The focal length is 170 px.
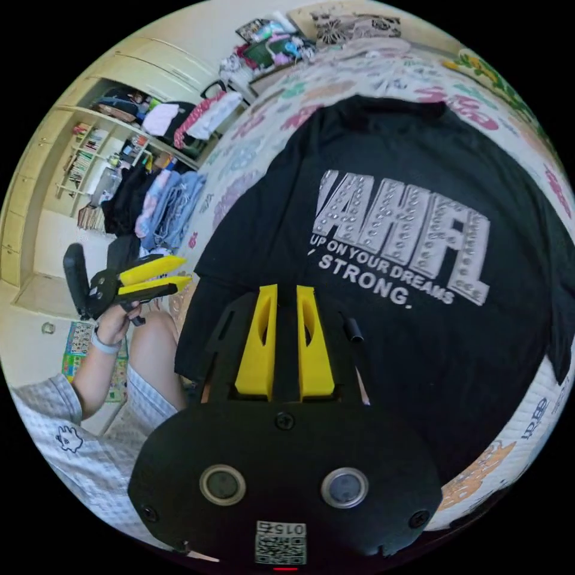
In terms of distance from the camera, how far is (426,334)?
139 millimetres

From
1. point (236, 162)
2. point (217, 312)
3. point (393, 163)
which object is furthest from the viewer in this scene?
point (236, 162)

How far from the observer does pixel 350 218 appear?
0.655 ft

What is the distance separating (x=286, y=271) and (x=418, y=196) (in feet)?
0.677

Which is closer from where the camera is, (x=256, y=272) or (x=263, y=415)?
(x=263, y=415)

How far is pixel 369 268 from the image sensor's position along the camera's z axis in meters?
0.182

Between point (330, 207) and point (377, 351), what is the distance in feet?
0.646

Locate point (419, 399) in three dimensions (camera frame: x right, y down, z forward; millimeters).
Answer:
(144, 117, 128)

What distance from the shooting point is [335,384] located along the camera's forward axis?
0.200 ft

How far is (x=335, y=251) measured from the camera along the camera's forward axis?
0.677 ft

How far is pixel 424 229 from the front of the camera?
0.149 meters

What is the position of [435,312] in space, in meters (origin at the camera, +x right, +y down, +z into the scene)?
(0.155, 0.021, 0.136)

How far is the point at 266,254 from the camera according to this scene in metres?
0.249

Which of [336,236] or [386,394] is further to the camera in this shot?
[336,236]

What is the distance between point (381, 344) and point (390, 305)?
4.4 centimetres

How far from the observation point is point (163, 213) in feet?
1.374

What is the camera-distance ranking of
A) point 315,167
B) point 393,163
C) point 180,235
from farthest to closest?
point 180,235 → point 315,167 → point 393,163

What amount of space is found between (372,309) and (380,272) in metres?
0.043

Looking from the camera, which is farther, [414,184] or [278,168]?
[278,168]

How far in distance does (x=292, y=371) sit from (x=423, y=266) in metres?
0.202

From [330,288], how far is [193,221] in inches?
20.02

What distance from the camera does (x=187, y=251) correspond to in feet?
1.481

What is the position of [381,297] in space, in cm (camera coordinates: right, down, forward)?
(10.3, 0.5, 17.1)
